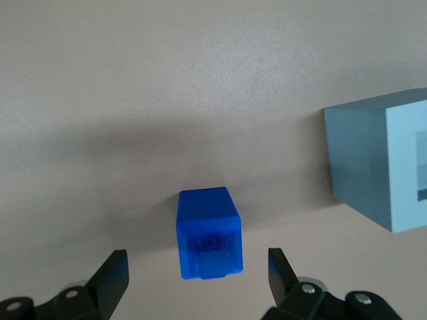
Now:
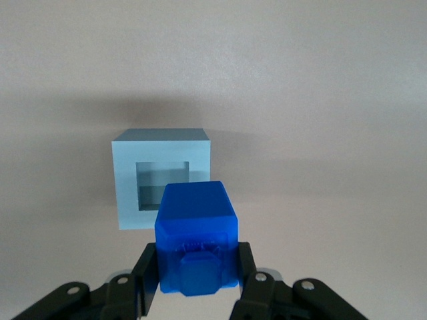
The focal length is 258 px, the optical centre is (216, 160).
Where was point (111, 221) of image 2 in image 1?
[309, 232]
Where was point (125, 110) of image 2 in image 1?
[319, 86]
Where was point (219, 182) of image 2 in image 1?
moved
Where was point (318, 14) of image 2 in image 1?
out of view
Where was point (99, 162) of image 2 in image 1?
[293, 159]
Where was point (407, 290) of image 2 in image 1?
out of view
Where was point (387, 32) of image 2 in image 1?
out of view
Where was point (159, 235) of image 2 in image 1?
moved
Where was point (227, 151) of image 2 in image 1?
out of view
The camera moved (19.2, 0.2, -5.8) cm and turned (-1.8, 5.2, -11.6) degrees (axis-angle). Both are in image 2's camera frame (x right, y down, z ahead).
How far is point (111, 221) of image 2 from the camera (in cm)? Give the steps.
Same point in image 1: (309, 232)
Lens distortion: small
Corrected for the turn = (309, 232) rotated by (1.8, -5.2, 11.6) degrees = (268, 236)
Disparity in x = 268 - 111 = 157 px
Pixels from centre = 268 - 216 = 52 px
Depth = (focal length × move right - pixels from centre × move ahead) / disparity = (258 × 19.2 - 52 × (-5.8)) / 157 = (4953.6 - (-301.6)) / 157 = 5255.2 / 157 = 33.5 cm
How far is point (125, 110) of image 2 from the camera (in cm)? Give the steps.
Same point in image 1: (319, 86)
Lens distortion: small
Corrected for the turn = (319, 86) rotated by (1.8, -5.2, 11.6) degrees = (307, 99)
Disparity in x = 307 - 125 = 182 px
Pixels from centre = 307 - 216 = 91 px
Depth = (focal length × move right - pixels from centre × move ahead) / disparity = (258 × 19.2 - 91 × (-5.8)) / 182 = (4953.6 - (-527.8)) / 182 = 5481.4 / 182 = 30.1 cm
